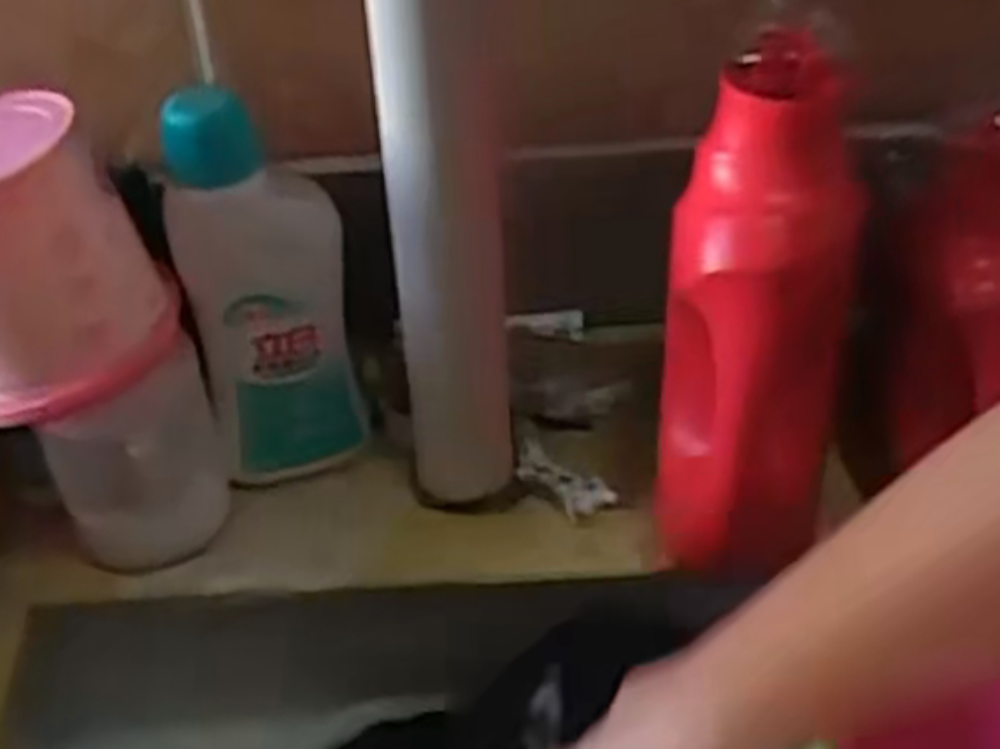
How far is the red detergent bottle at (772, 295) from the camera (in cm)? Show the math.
Opposite edges: (796, 27), (715, 566)
True span ~ 26.9 cm
Apparent span = sqrt((796 - 715)**2 + (566 - 27)**2) = 545 px
Focal length ~ 1310 px
Depth = focal length * true span / apparent span = 1310 * 26.9 / 545 = 64.7 cm
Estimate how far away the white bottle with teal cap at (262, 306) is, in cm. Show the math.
Opposite edges: (213, 83), (319, 470)
True span ~ 22.9 cm
Apparent span = sqrt((319 - 213)**2 + (470 - 83)**2) = 401 px
Depth = focal length * true span / apparent span = 1310 * 22.9 / 401 = 74.8 cm
